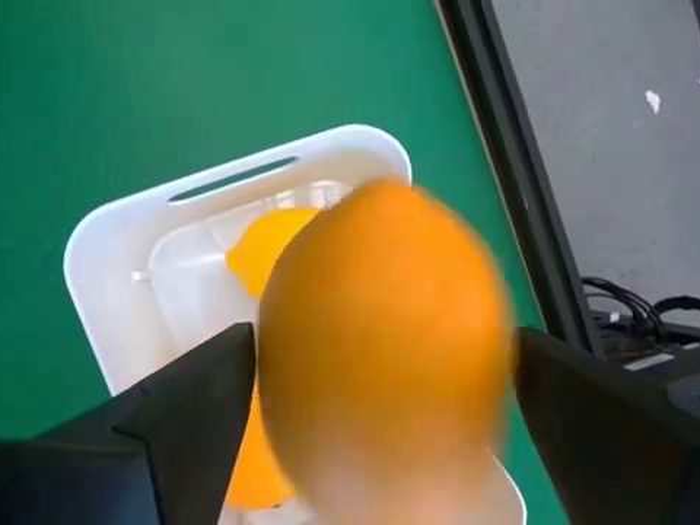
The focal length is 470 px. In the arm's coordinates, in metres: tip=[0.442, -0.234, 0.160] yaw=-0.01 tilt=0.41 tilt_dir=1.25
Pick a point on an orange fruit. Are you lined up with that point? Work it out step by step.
Orange fruit: pixel (384, 328)
Going straight down, the gripper lands at: (389, 344)
Error right in the image ≈ -0.005 m
Error up in the image ≈ 0.005 m
Image right, in the arm's axes = (cos(yaw), sin(yaw)) = (cos(-0.01), sin(-0.01)) = (1.000, -0.010)
Image up, in the arm's axes = (-sin(yaw), cos(yaw)) = (0.010, 1.000)
Move = error right × image right + error up × image up = -0.005 × (1.000, -0.010) + 0.005 × (0.010, 1.000) = (-0.005, 0.005) m
New position = tip + move = (0.442, -0.234) + (-0.005, 0.005) = (0.437, -0.229) m
Distance to move = √((-0.005)² + 0.005²) = 0.007 m
Lined up (within 0.02 m)? 0.007 < 0.02, so yes
